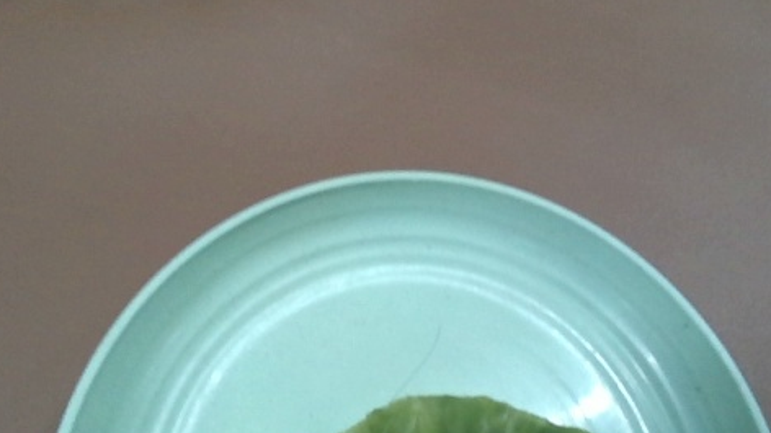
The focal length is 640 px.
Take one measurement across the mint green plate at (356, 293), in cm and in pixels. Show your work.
Physical size ~ 18.9 cm
Opposite edges: (105, 337), (753, 401)
Size in the image = sqrt((753 - 105)**2 + (401 - 337)**2) = 651 px
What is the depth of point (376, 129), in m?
0.257
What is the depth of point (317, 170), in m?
0.243
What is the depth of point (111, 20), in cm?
27.1
